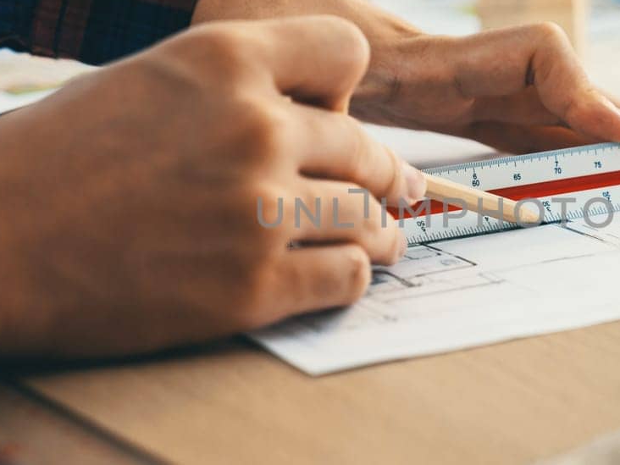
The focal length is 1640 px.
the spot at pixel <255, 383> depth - 35.5 cm.
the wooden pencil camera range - 43.1 cm.
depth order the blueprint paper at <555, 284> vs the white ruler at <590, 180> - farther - The white ruler.
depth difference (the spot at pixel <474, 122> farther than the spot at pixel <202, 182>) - 17.2 cm.
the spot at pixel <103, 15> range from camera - 52.3 cm.
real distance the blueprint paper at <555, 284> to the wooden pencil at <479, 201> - 3.9 cm.
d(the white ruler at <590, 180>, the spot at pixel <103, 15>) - 16.7 cm.
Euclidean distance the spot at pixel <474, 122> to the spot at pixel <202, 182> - 18.4 cm.
